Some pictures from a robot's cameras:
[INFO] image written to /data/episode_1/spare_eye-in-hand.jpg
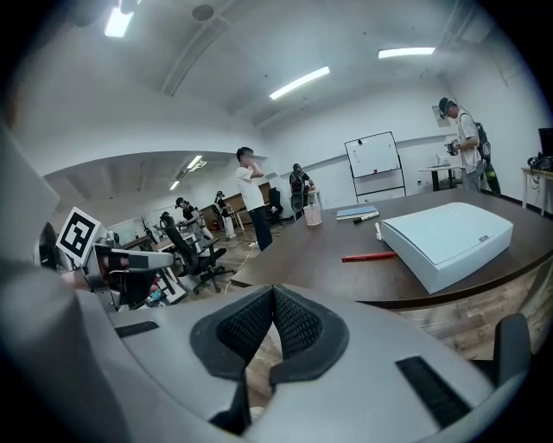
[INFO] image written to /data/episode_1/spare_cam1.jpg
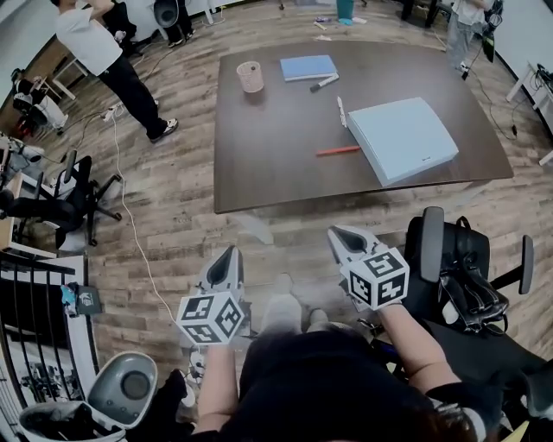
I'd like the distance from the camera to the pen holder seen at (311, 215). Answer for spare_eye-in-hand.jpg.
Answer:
The pen holder seen at (311, 215) is at a depth of 0.68 m.
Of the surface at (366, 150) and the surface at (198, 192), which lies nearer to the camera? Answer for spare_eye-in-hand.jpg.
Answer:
The nearer to the camera, of the surface at (366, 150) and the surface at (198, 192), is the surface at (366, 150).
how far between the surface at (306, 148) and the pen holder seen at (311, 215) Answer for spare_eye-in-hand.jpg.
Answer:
Going straight from the surface at (306, 148) to the pen holder seen at (311, 215) covers 3.33 m.
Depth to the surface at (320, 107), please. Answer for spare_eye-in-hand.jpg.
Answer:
The distance from the camera to the surface at (320, 107) is 2.75 m.
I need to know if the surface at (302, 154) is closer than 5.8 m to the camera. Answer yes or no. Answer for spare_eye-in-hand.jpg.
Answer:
yes
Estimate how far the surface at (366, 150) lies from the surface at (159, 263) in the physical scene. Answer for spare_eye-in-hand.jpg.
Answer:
Measured in 3D, the distance from the surface at (159, 263) to the surface at (366, 150) is 3.69 m.
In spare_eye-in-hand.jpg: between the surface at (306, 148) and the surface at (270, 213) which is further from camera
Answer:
Of the surface at (306, 148) and the surface at (270, 213), the one with the larger depth is the surface at (270, 213).
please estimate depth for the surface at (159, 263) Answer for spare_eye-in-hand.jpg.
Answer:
Seen from the camera, the surface at (159, 263) lies at a depth of 0.16 m.
